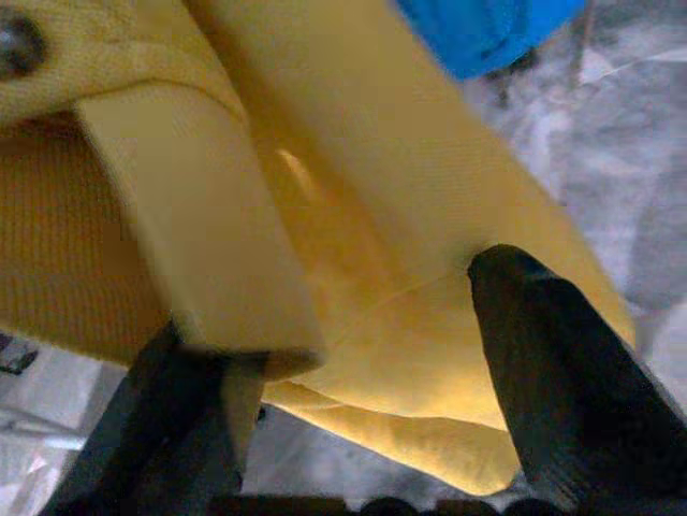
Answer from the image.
Which object lies further away from the lens, the point at 610,48 or the folded hem at 238,253? Answer in a sentence. Of the two, the point at 610,48 and the folded hem at 238,253, the farther is the point at 610,48.
Which object lies further away from the lens, the point at 88,268 or the point at 556,115? Answer in a sentence. Of the two, the point at 88,268 and the point at 556,115, the farther is the point at 556,115.
Which object lies further away from the lens, the point at 598,73 or the point at 515,434? Answer in a sentence. Of the two, the point at 598,73 and the point at 515,434, the farther is the point at 598,73.
